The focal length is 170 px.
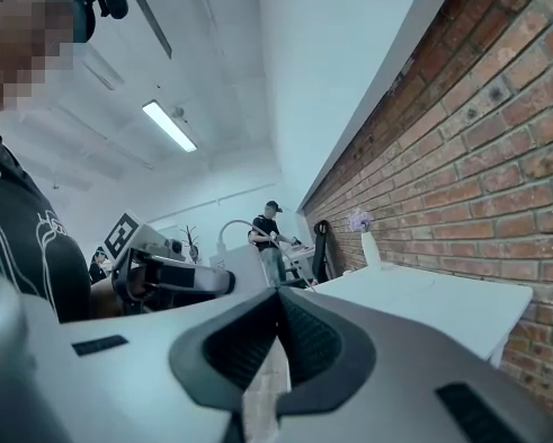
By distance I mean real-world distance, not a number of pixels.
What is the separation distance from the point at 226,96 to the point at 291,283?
2667mm

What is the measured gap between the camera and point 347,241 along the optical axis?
4.723 ft

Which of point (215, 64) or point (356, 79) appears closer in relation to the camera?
point (356, 79)

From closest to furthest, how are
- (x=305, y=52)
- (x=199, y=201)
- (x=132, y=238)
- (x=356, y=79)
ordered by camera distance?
1. (x=132, y=238)
2. (x=356, y=79)
3. (x=305, y=52)
4. (x=199, y=201)

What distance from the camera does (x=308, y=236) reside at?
10.647ft

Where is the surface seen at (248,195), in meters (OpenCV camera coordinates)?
(-0.567, -0.516, 3.355)

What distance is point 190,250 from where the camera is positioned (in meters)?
3.218

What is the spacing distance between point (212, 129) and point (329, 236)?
2669 mm

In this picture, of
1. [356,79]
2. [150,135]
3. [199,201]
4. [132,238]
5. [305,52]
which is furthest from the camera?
[199,201]

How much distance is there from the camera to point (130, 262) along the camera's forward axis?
0.152 meters

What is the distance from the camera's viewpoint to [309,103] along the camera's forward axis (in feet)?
2.975

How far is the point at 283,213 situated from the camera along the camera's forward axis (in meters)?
3.313

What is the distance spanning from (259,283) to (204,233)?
349.0cm

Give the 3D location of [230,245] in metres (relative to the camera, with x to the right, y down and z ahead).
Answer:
(-0.902, 0.472, 3.278)

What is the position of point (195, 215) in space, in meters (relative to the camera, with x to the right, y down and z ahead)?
(-1.694, -0.098, 3.359)

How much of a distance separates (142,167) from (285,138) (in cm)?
368.8

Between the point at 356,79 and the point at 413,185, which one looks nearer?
the point at 356,79

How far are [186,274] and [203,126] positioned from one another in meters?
3.180

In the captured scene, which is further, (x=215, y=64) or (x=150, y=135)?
(x=150, y=135)

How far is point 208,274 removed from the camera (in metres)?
0.166

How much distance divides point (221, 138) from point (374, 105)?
3.138m

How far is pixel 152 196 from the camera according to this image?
133.53 inches

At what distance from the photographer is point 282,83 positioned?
4.226 ft
